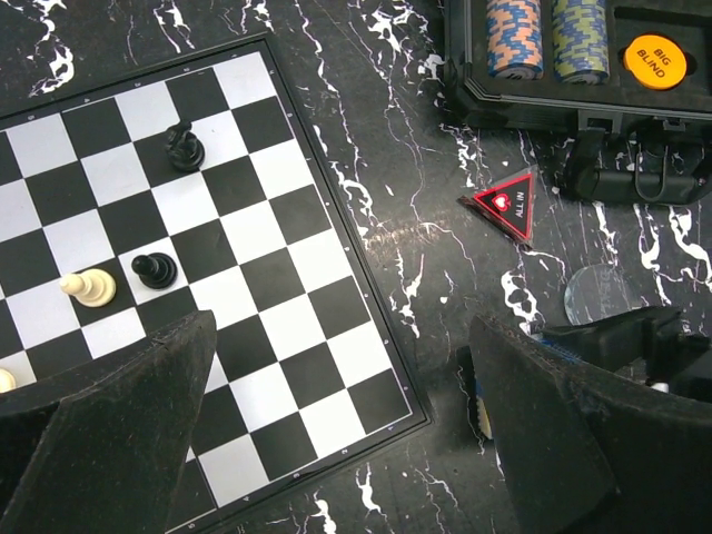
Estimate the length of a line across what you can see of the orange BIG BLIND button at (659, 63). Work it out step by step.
True size ≈ 5.0 cm
Edges: (634, 38), (678, 83)
Apparent size = sqrt((678 - 634)^2 + (83 - 38)^2) = 63 px
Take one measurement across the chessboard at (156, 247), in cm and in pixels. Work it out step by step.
True size ≈ 30.1 cm
Edges: (92, 90), (261, 500)
Apparent size = sqrt((261 - 92)^2 + (500 - 90)^2) = 443 px
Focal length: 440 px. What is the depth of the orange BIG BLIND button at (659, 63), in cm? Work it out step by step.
Depth = focal length * true size / apparent size = 440 * 5.0 / 63 = 34.9 cm
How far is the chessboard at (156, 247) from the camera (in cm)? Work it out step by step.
Depth = focal length * true size / apparent size = 440 * 30.1 / 443 = 29.9 cm
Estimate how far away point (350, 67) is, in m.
0.350
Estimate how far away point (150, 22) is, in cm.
33.1
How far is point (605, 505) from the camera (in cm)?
7.4
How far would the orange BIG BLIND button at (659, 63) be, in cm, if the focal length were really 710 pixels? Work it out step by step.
Depth = focal length * true size / apparent size = 710 * 5.0 / 63 = 56.3 cm
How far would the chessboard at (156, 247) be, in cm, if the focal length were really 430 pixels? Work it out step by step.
Depth = focal length * true size / apparent size = 430 * 30.1 / 443 = 29.2 cm
